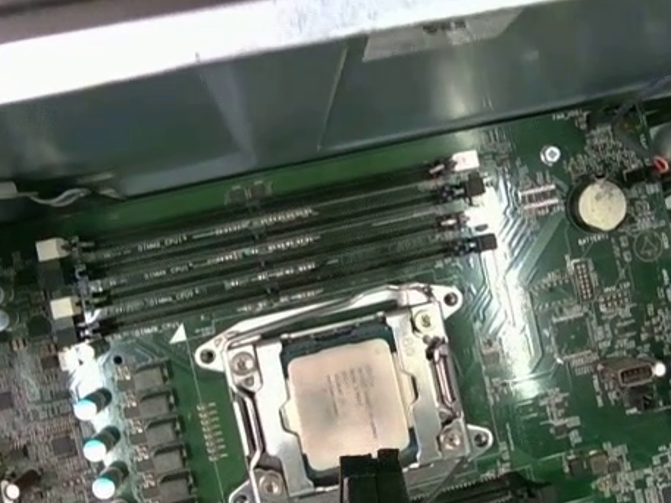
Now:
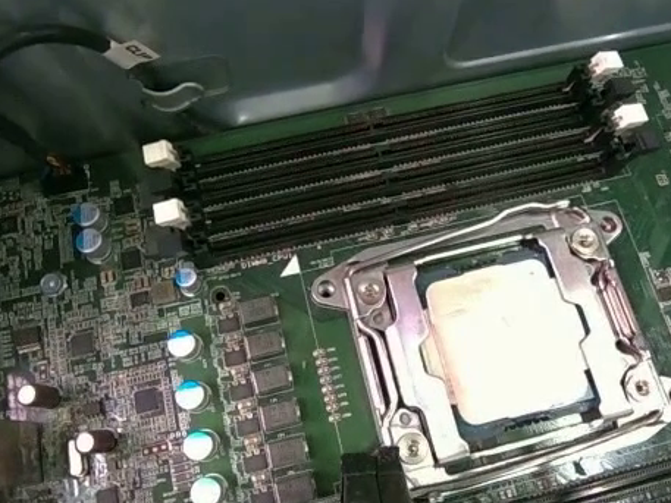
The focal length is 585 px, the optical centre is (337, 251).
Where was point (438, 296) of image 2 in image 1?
[298, 367]
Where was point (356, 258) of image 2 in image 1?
[233, 329]
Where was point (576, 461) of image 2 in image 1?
hidden
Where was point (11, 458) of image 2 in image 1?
out of view
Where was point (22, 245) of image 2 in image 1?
out of view
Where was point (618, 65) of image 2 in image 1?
[474, 164]
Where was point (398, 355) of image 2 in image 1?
[264, 414]
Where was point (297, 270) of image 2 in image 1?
[183, 337]
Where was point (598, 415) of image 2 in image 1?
[415, 461]
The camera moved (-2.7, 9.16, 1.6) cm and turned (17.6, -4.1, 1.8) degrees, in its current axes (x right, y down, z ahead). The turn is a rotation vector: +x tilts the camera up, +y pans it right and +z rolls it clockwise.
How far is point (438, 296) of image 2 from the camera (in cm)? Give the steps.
Same point in image 1: (298, 367)
Lens distortion: small
Without the rotation = (298, 367) rotated by (-17.6, 4.1, -1.8) degrees = (345, 573)
Shift in y = 573 - 296 = 277 px
Pixels from centre = 573 - 251 = 322 px
Depth = (focal length · move down - pixels from centre · move ahead) / shift = (585 · 9.16 - 322 · 1.6) / 277 = (5358.6 - 515.2) / 277 = 4843.4 / 277 = 17.5 cm
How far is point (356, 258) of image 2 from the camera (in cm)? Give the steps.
Same point in image 1: (233, 329)
Lens distortion: small
Without the rotation = (233, 329) rotated by (-17.6, 4.1, -1.8) degrees = (274, 527)
Shift in y = 527 - 258 = 269 px
Pixels from centre = 527 - 251 = 276 px
Depth = (focal length · move down - pixels from centre · move ahead) / shift = (585 · 9.16 - 276 · 1.6) / 269 = (5358.6 - 441.6) / 269 = 4917 / 269 = 18.3 cm
